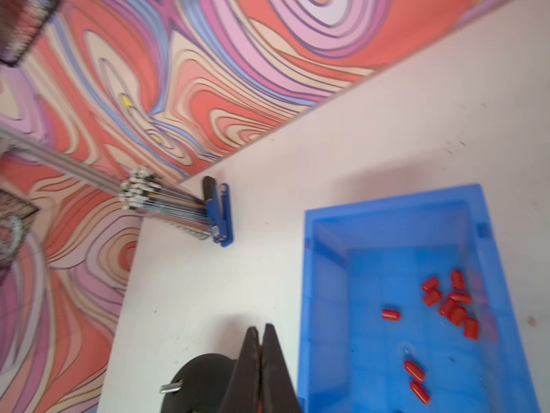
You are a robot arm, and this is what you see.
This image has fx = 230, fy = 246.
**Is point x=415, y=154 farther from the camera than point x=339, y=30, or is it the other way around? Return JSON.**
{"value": "point x=339, y=30"}

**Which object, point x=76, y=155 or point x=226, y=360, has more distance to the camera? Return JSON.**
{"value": "point x=76, y=155"}

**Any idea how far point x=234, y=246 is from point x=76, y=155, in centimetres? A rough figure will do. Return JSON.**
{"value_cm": 55}

